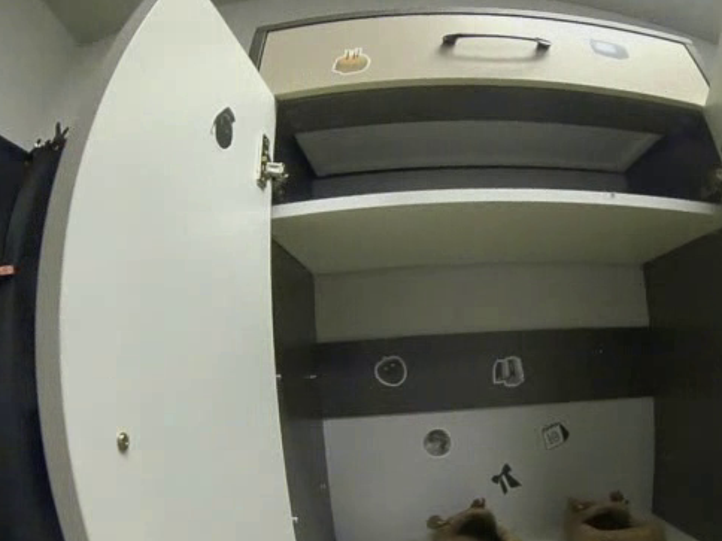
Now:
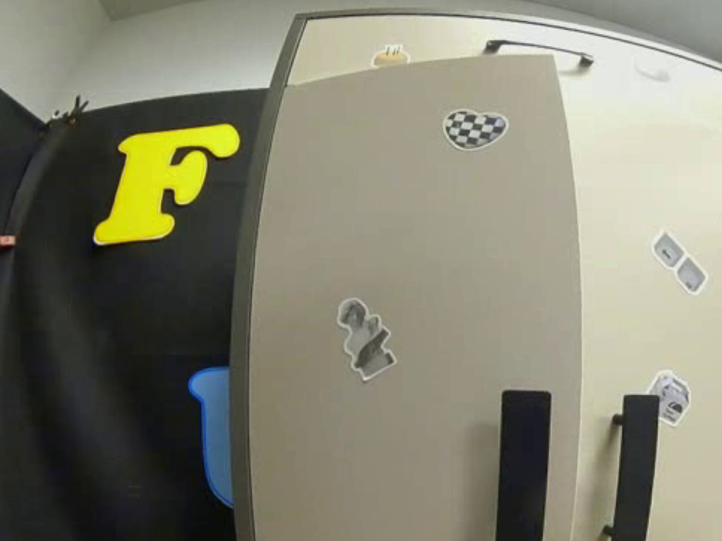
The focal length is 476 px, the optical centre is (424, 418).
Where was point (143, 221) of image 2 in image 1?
hidden
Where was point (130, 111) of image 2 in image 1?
hidden
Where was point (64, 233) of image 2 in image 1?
hidden
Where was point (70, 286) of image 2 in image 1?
hidden
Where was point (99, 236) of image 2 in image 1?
hidden
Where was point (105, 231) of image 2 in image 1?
hidden
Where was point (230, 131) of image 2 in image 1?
hidden
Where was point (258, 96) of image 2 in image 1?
hidden
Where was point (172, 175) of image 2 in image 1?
hidden
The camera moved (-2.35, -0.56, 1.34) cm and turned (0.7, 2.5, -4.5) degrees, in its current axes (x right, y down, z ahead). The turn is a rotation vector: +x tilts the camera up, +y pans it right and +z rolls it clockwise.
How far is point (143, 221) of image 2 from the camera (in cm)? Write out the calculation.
Match in image 1: hidden, so can't triangulate
Estimated depth ≈ 77.9 cm
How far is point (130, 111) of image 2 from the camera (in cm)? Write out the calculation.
Match in image 1: hidden, so can't triangulate
Estimated depth ≈ 73.0 cm
